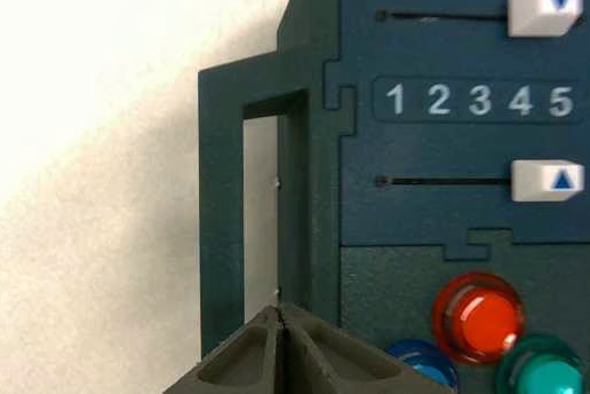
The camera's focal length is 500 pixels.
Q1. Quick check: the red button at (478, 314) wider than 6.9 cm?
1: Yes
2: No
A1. 2

